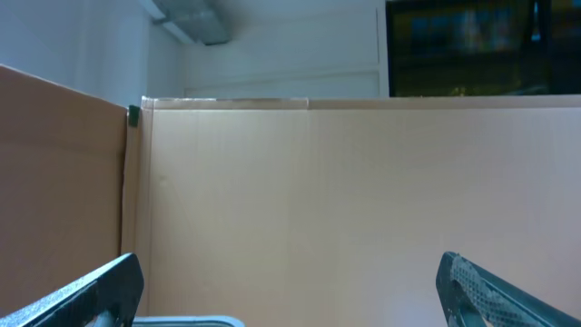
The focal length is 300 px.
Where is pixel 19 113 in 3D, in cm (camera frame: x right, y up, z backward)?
(-53.6, 10.1, -57.5)

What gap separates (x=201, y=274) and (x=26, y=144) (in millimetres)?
527

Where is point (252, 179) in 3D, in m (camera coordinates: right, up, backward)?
(-0.113, -0.044, -0.866)

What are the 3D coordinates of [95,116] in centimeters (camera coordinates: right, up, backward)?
(-50.1, 12.2, -74.8)

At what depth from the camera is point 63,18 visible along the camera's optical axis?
223.1cm

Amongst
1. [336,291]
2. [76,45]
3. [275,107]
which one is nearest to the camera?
[336,291]

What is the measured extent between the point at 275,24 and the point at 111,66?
1468mm

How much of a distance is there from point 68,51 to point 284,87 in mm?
1742

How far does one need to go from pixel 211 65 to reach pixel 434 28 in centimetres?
202.1

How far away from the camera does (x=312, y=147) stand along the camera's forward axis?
85.1 centimetres

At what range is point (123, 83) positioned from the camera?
2433 millimetres

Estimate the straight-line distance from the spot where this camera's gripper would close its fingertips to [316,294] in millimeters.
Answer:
787

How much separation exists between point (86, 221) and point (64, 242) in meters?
0.068

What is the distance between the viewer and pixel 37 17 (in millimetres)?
2079

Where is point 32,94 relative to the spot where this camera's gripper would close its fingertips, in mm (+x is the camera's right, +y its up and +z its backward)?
(-532, 176, -504)

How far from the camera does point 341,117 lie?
84.9cm

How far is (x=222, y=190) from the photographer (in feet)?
2.870

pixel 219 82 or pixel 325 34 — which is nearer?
pixel 325 34

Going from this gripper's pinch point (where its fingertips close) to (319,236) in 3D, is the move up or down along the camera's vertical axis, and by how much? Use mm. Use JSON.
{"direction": "down", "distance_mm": 168}

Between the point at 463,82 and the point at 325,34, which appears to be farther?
the point at 325,34

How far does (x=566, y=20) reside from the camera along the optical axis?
2218 millimetres

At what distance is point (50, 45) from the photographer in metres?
2.169

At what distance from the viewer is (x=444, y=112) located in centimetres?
81.0

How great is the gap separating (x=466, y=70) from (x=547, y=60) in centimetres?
56.6

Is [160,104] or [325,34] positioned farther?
[325,34]

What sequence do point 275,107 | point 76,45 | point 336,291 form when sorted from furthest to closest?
point 76,45 → point 275,107 → point 336,291

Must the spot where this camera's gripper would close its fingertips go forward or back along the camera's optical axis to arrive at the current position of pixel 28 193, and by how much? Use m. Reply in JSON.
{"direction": "forward", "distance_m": 0.489}
